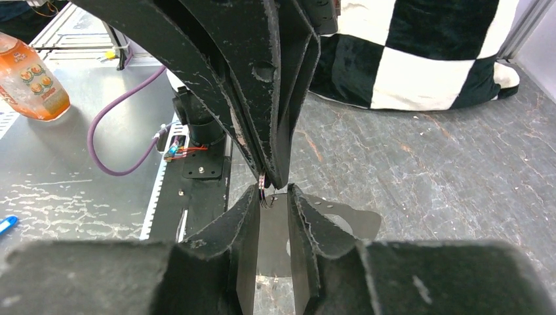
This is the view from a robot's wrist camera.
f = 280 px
point (543,212) or point (504,268) nearer to camera
point (504,268)
What is the distance between the camera and the black-and-white checked pillow near (419,52)?
Roughly 495 mm.
Would point (65,147) be farther from the viewpoint than point (223,235)?
Yes
What is the depth value of point (46,188)?
The depth is 490 mm.
Point (63,218) is how far from the camera?
The depth is 454 mm.
Compute the depth of the orange bottle near (29,82) in camera coordinates.
Close to 520 mm.
